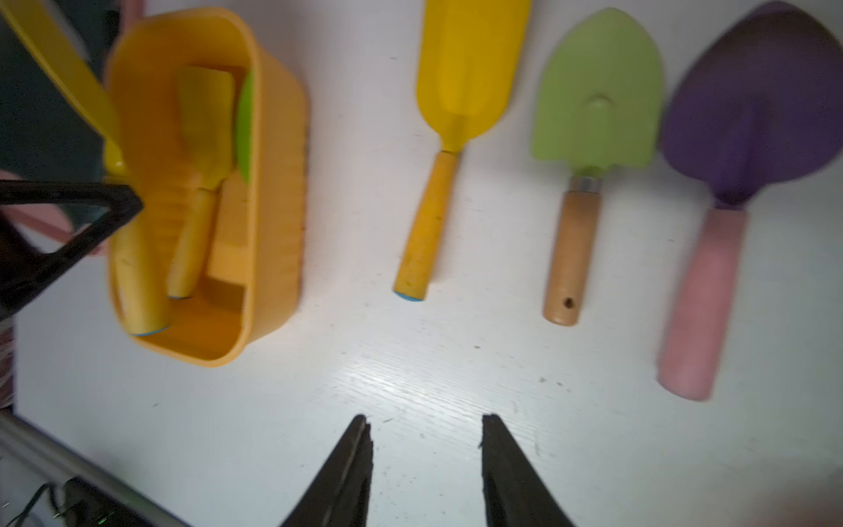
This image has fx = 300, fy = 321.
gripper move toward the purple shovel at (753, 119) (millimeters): 178 to the right, then 81 up, then 113 forward
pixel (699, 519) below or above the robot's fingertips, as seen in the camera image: below
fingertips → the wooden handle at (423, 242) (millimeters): 127
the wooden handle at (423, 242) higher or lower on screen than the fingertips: higher
